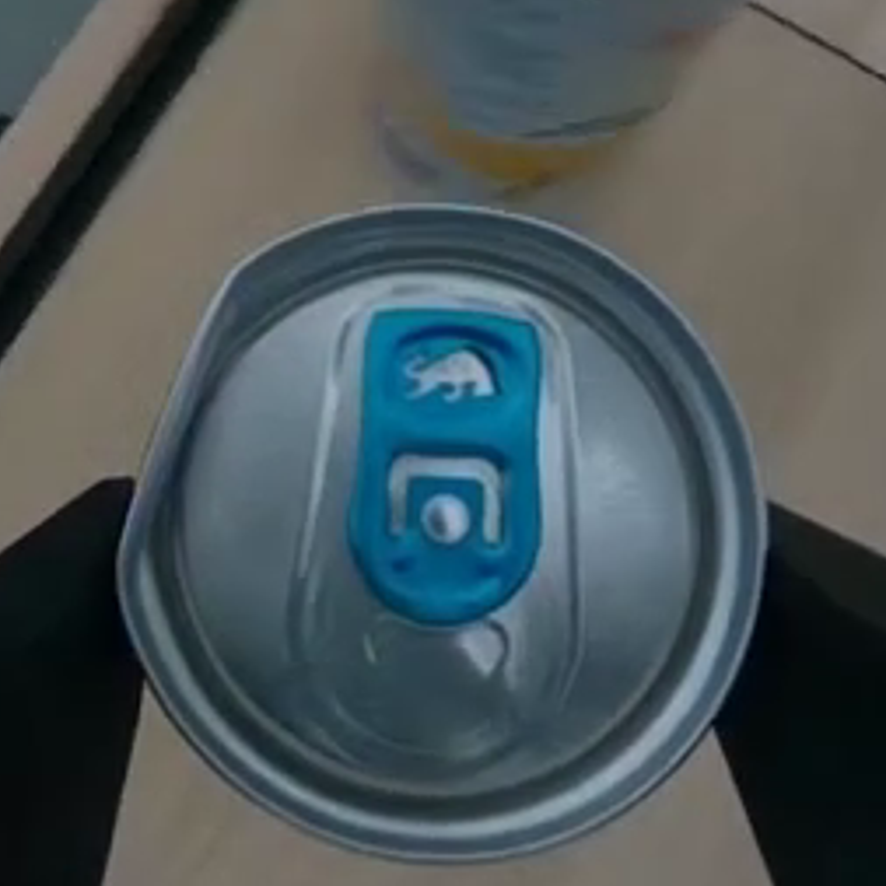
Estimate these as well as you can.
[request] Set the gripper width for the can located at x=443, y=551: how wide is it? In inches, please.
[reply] The can located at x=443, y=551: about 1.8 inches.
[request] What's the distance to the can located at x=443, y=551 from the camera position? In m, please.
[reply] It's about 0.082 metres away.
